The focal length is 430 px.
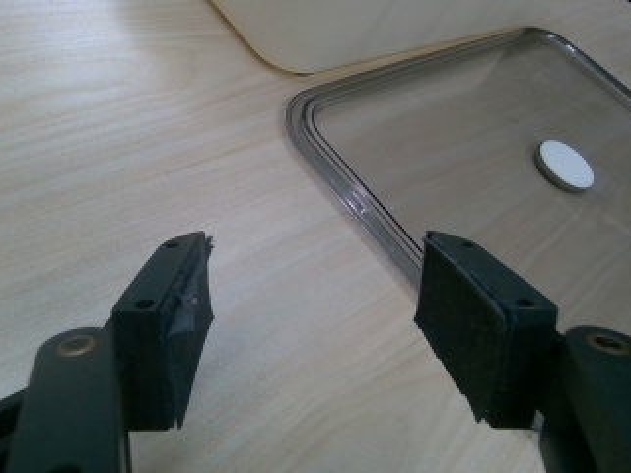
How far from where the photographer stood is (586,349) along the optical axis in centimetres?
6.7

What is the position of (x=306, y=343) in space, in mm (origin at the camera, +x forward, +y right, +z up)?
(149, -3, -37)

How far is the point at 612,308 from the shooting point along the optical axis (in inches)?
8.60

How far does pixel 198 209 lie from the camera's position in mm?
160

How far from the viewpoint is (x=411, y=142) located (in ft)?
0.753

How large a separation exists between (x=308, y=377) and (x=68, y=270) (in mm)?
86

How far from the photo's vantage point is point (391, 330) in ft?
0.540

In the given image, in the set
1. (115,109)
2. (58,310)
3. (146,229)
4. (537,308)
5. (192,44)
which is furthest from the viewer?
(192,44)

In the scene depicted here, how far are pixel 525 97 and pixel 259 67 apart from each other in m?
0.192

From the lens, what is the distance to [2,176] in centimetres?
13.8

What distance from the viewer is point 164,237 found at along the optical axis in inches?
5.86

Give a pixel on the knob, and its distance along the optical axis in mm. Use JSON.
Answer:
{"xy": [564, 164], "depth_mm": 263}

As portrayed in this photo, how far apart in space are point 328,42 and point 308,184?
2.99 inches

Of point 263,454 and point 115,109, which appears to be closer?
point 263,454

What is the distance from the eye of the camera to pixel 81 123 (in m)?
0.161

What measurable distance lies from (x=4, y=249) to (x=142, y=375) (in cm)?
9.3

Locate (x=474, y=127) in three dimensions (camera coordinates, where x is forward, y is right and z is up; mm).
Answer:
(260, 92, 64)
